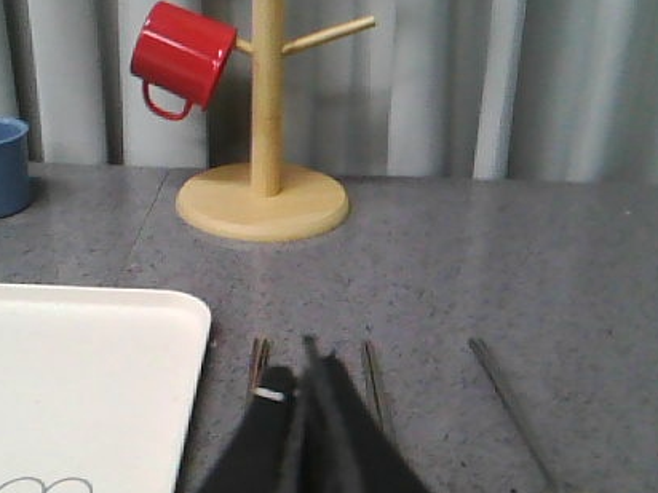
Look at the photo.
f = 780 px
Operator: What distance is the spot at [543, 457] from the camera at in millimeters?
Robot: ~417 mm.
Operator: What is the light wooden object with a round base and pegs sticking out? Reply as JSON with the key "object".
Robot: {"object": "mug rack"}
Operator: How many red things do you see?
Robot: Just one
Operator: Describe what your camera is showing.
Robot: A dark gripper reaches over a gray speckled surface with a white tray, some thin sticks, a blue cup at the edge, and a wooden stand holding a red mug in front of gray curtains.
